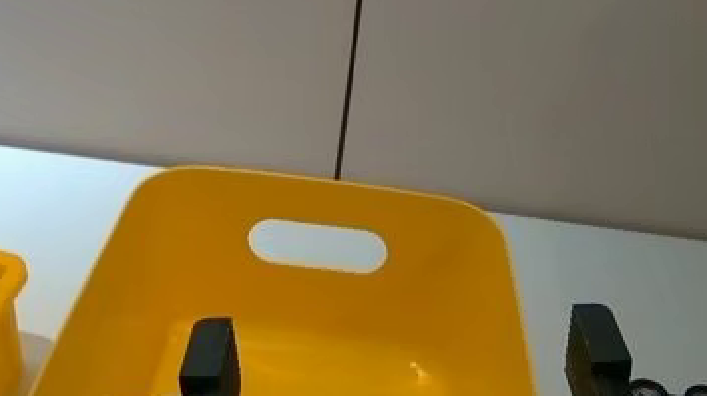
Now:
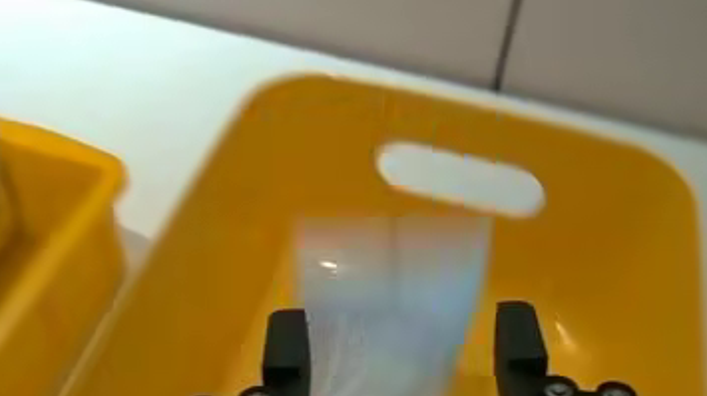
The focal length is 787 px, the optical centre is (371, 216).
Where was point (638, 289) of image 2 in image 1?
[474, 318]
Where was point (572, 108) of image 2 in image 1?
hidden
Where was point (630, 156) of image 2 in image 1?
[452, 209]
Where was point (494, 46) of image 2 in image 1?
[332, 149]
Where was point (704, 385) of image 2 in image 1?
[529, 359]
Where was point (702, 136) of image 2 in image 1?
[510, 209]
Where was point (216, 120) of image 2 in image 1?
[92, 229]
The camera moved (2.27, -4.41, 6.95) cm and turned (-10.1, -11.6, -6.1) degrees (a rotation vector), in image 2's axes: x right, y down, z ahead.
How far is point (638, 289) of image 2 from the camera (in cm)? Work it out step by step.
Match in image 1: (474, 318)
Lens distortion: small
With the camera's turn undone = (474, 318) rotated by (10.1, 11.6, 6.1) degrees = (637, 199)
Shift in y = 199 - 289 = -90 px
Pixels from centre = 199 - 216 = -17 px
Depth = (focal length · move down - pixels from centre · move ahead) / shift = (787 · (-4.41) - (-17) · 6.95) / (-90) = (-3470.67 - (-118.15)) / (-90) = -3352.52 / (-90) = 37.3 cm
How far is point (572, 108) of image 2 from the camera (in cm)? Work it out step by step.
Match in image 1: hidden, so can't triangulate
Estimated depth ≈ 55.6 cm
